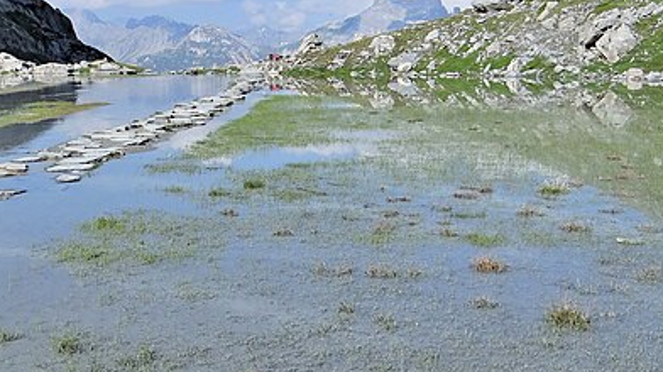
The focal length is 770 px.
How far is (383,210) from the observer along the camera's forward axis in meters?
28.6

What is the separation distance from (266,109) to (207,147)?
33.0 metres

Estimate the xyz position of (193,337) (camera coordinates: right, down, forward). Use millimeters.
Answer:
(-2846, 3126, 15697)

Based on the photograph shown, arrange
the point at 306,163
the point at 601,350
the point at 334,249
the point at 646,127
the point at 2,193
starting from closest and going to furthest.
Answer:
the point at 601,350 < the point at 334,249 < the point at 2,193 < the point at 306,163 < the point at 646,127

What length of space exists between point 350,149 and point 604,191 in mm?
16877

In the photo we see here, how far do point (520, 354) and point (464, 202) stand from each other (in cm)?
1547

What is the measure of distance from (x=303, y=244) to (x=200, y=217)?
17.2 feet

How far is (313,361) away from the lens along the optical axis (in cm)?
1463

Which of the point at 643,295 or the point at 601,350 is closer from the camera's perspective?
the point at 601,350

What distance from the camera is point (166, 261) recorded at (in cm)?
2129

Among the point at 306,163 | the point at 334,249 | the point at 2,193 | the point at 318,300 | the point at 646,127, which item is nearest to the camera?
the point at 318,300

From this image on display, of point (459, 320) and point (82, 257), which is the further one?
point (82, 257)

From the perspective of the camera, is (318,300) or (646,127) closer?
(318,300)

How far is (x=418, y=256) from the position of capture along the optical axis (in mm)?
22347

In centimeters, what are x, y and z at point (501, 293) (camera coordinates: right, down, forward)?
(410, 261, 1906)

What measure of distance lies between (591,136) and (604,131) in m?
3.40

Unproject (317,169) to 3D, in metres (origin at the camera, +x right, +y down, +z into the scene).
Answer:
(-0.73, -0.79, 38.27)

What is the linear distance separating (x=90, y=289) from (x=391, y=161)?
24339 millimetres

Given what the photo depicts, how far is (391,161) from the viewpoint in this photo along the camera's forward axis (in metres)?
40.8

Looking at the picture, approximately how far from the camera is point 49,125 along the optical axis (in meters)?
61.4

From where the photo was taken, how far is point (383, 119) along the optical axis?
218 ft

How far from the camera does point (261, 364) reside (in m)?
14.4

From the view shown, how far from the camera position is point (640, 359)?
15.0 meters
